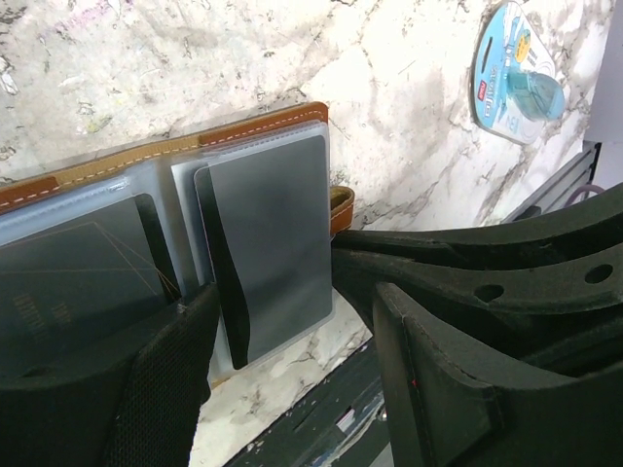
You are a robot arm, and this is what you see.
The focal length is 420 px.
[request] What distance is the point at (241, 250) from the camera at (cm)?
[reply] 14.9 cm
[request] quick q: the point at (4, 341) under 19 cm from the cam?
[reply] Yes
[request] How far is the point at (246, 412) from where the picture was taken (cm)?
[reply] 20.0 cm
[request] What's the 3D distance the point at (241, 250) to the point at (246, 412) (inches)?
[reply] 3.7 in
